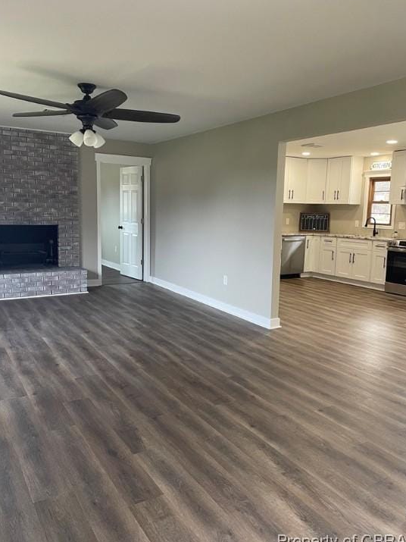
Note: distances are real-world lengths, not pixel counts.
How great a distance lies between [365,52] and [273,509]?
2932 mm

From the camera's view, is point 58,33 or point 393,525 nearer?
point 393,525

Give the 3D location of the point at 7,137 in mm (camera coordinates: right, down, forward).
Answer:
(-2917, -1994, 6161)

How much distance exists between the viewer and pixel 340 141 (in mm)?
6437

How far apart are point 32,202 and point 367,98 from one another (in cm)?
501

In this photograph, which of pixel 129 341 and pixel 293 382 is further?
pixel 129 341

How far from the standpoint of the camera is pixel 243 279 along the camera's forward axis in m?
5.38

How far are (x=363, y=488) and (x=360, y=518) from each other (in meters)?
0.23

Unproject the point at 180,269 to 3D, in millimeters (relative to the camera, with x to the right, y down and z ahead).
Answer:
(-370, -26, 6833)

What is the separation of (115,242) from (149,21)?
22.0 ft

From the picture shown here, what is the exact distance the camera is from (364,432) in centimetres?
269

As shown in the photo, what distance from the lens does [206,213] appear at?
608 cm

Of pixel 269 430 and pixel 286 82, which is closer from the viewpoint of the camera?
pixel 269 430

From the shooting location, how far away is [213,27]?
2.54 metres

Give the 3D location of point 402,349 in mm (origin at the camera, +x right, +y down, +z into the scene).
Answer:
(2081, 821, 4309)

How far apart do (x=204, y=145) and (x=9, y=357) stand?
154 inches

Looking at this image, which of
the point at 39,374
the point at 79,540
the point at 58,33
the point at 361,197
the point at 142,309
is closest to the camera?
the point at 79,540

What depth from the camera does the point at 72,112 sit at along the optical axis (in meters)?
3.61

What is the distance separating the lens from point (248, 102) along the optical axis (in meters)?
4.34

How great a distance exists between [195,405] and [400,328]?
3247mm

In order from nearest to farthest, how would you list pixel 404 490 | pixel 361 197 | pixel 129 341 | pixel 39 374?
pixel 404 490 < pixel 39 374 < pixel 129 341 < pixel 361 197

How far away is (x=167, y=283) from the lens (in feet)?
23.7

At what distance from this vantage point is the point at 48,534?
71.0 inches
